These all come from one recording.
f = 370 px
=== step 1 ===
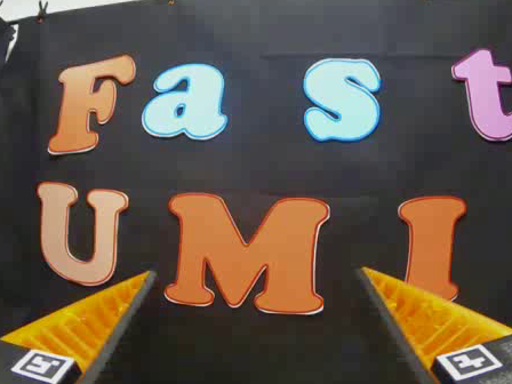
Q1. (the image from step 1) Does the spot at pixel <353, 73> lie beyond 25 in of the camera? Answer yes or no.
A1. Yes.

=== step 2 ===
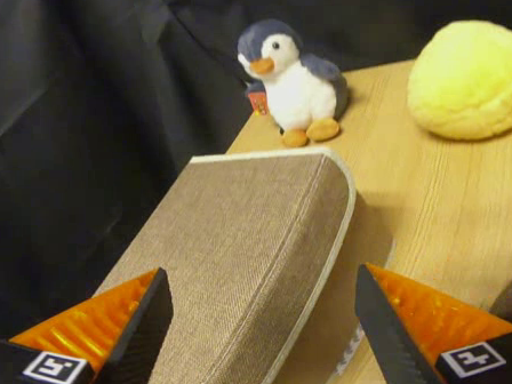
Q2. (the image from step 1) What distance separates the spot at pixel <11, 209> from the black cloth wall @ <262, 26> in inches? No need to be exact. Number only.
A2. 38

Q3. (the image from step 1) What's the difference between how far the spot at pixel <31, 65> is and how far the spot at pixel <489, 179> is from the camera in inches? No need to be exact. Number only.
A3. 15

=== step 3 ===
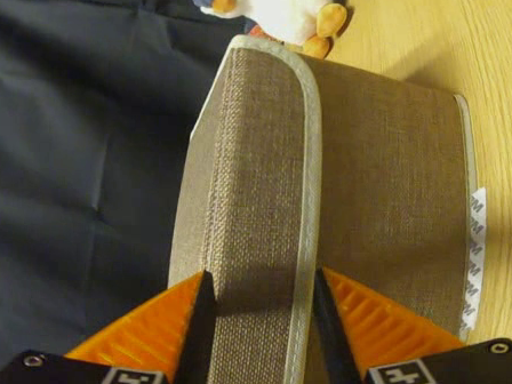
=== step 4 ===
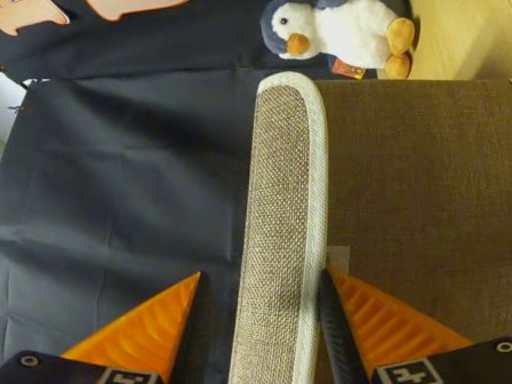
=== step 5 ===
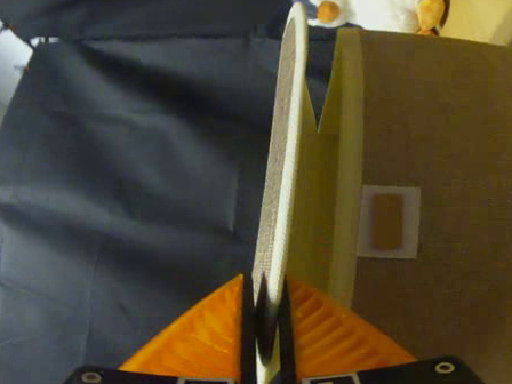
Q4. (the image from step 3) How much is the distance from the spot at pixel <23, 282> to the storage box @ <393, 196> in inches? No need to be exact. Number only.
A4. 38

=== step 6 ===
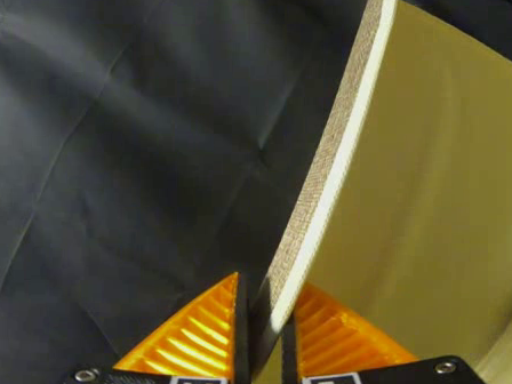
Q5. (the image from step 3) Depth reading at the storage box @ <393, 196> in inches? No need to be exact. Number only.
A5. 8

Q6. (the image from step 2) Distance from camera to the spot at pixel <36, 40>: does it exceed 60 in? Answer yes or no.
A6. No.

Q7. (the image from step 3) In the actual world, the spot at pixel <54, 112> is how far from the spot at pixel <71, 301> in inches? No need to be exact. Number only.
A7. 22

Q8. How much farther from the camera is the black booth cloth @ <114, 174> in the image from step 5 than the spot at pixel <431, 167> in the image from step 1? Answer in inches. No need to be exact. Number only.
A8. 11

